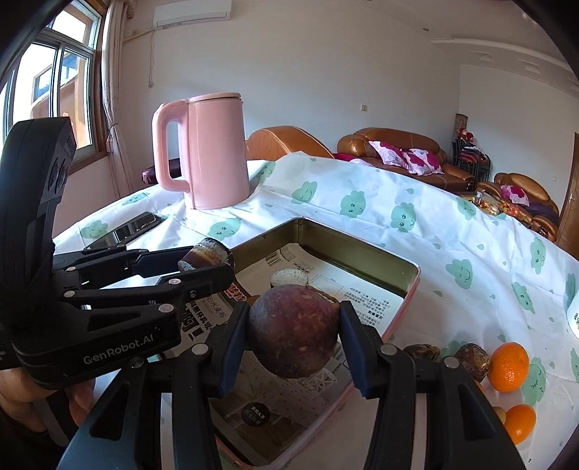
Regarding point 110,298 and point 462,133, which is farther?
point 462,133

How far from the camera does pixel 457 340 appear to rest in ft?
0.503

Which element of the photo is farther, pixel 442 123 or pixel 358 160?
pixel 442 123

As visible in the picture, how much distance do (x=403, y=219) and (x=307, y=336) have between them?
30.4cm

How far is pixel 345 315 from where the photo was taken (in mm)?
99

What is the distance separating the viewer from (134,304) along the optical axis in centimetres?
8.2

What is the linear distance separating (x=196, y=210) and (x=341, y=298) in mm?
308

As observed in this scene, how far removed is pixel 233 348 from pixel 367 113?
10.175 feet

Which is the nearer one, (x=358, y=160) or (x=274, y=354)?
(x=274, y=354)

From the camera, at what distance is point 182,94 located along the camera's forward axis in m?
1.592

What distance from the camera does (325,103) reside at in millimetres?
2167

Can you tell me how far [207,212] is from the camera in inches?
14.61

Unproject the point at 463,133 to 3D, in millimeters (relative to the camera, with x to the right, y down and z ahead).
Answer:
(2988, -2032, 2620)

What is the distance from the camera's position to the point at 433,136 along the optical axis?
286.8 centimetres

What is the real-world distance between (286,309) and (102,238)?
15.45 inches

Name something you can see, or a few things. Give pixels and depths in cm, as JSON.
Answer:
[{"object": "round dark-purple fruit", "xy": [293, 330], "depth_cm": 9.5}]

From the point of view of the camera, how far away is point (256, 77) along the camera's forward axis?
1774 millimetres

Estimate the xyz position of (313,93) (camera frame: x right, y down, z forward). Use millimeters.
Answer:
(245, -1768, 2056)
